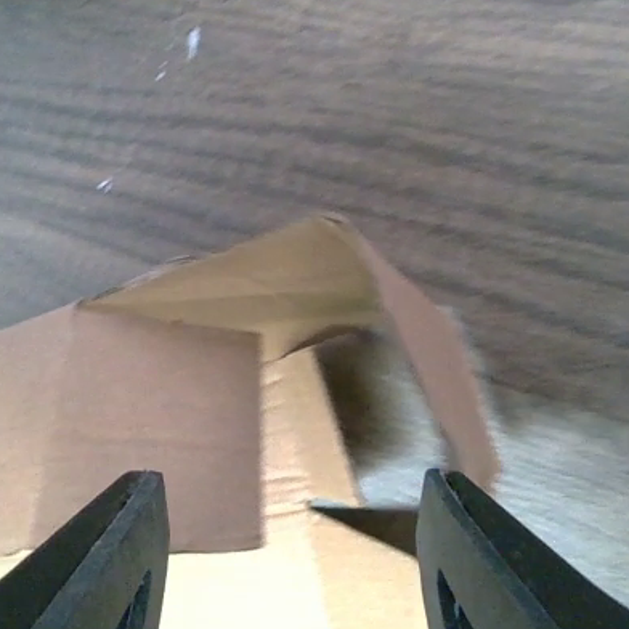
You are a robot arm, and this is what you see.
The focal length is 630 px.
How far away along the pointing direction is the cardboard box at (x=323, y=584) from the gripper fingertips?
66 millimetres
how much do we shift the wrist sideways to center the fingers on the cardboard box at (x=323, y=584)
right 10 millimetres
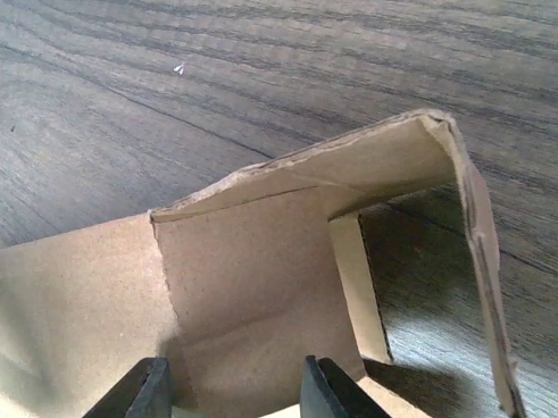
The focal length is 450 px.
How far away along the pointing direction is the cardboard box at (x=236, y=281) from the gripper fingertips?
9 millimetres
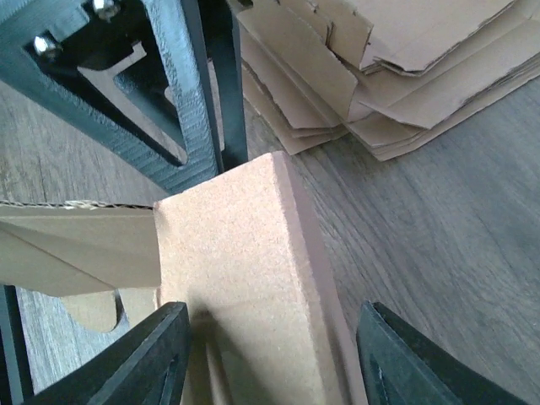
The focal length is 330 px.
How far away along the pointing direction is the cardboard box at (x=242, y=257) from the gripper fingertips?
6 millimetres
